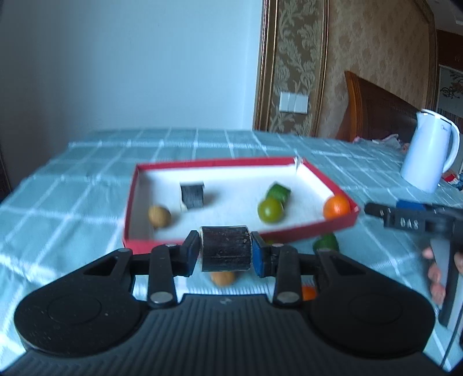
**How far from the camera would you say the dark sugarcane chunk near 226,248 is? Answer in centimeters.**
Around 12.5 cm.

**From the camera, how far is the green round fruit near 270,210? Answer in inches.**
Around 10.3 in.

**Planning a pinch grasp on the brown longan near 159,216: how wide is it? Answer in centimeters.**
I'd put it at 2.7 cm.

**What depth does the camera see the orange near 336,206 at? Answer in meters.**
0.265 m from the camera.

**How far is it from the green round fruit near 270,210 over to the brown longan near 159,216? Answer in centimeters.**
Around 13.4 cm.

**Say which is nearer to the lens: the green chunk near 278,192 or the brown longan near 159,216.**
Closer: the brown longan

